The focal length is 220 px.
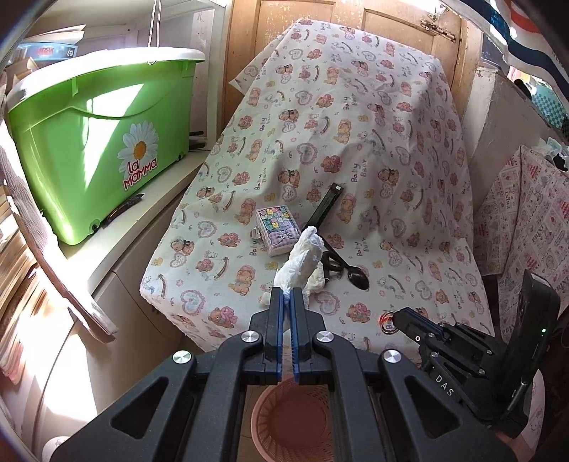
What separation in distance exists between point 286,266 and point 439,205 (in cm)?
39.7

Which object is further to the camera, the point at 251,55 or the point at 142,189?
the point at 251,55

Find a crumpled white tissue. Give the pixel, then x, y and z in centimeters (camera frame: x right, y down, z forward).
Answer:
(302, 258), at (1.2, 1.3, 13.2)

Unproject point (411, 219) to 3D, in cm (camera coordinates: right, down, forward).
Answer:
(23.3, -3.2, 34.6)

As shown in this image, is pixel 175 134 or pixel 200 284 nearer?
pixel 200 284

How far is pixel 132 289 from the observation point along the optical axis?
12.58 inches

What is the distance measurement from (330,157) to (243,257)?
205mm

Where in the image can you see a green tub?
(96, 141)

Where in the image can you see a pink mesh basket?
[292,423]

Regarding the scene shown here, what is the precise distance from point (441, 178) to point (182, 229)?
1.676 ft

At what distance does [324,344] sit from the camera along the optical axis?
2.93 inches

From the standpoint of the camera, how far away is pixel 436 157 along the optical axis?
34.8 cm

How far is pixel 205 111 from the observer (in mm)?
495

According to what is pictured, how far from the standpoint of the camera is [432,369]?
4.41 inches

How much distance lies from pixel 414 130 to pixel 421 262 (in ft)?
0.810

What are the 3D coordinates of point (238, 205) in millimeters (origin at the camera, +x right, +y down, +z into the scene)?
(-73, -51, 351)

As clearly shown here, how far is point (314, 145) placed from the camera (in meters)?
0.329

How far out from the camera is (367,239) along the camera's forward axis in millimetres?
360

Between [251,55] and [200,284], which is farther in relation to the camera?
[251,55]

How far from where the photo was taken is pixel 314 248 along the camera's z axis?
136 millimetres
